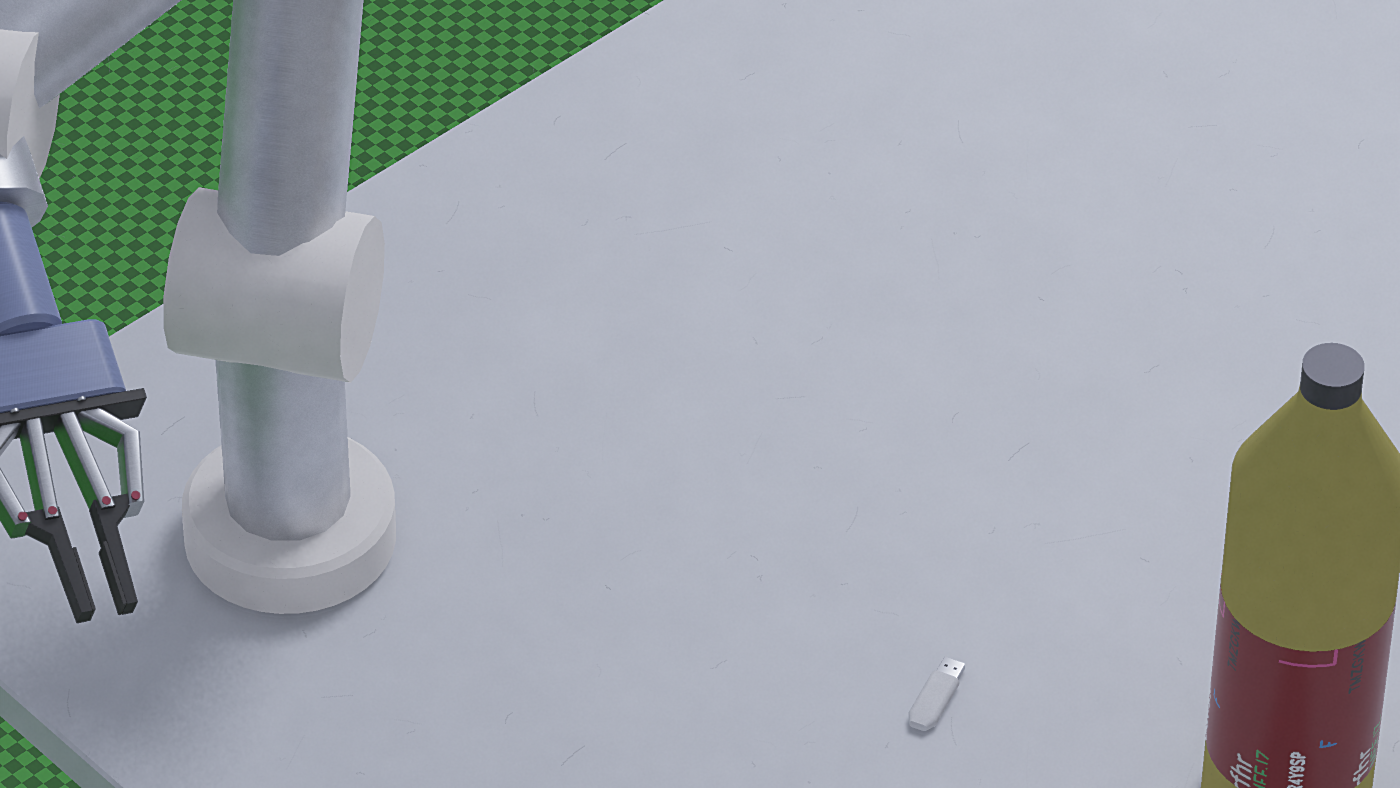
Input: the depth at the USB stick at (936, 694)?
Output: 3.17 m
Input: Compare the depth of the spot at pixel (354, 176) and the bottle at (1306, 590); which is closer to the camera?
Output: the bottle at (1306, 590)
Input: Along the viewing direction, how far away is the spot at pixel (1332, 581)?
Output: 2.95 m
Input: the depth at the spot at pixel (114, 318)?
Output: 4.72 m
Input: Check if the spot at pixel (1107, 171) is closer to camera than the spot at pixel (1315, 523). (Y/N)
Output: N
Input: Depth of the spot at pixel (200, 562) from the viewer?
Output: 3.21 m
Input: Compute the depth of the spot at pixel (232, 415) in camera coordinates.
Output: 3.15 m
